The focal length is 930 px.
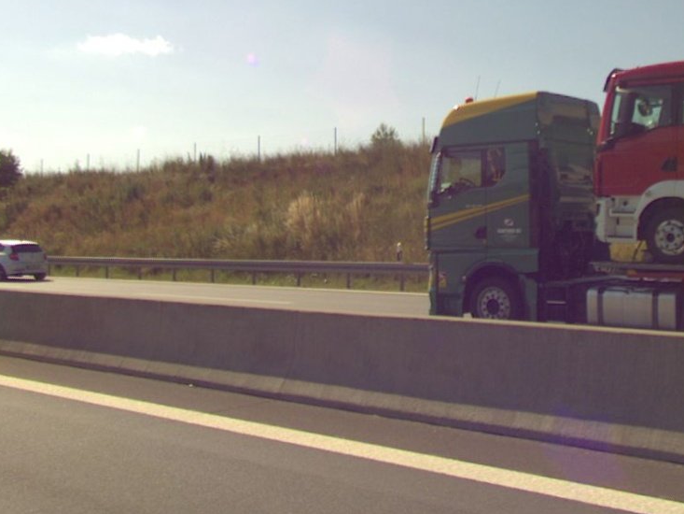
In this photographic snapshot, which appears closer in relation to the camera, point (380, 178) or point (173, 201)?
point (380, 178)

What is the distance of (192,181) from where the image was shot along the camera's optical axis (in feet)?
151

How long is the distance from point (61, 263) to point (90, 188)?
69.8ft

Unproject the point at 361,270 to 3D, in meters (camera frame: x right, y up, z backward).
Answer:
(0.56, -0.36, -26.56)

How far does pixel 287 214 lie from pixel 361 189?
3212 millimetres

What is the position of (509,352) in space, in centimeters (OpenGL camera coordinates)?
(124, -68, -689)

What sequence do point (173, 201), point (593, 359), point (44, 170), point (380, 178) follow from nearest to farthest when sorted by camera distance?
point (593, 359) < point (380, 178) < point (173, 201) < point (44, 170)

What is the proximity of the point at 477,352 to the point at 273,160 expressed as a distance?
126 ft

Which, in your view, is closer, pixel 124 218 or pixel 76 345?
pixel 76 345

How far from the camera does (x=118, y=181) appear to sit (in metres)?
50.3

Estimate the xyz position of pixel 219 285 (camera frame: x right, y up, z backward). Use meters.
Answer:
(-3.92, -0.86, -29.88)

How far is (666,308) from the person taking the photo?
12.7 meters

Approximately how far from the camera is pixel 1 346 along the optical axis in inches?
455

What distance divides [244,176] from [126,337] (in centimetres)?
3463

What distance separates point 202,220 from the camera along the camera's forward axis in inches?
1636

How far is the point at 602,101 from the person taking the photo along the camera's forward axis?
13.2 m

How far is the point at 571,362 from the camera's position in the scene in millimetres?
6489

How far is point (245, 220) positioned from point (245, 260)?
11.0 ft

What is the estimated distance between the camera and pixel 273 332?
28.1 ft

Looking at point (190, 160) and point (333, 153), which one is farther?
point (190, 160)

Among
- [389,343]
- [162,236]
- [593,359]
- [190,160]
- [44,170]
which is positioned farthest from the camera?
[44,170]

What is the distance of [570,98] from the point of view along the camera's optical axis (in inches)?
534

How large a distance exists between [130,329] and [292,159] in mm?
33326
